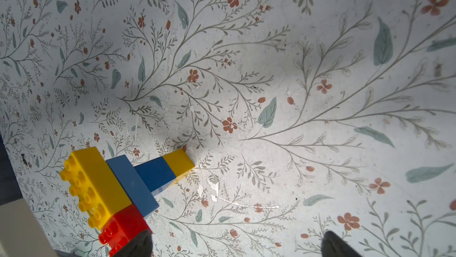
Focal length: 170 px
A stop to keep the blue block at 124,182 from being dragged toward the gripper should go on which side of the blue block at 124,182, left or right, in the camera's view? right
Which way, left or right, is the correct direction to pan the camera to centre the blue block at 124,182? left
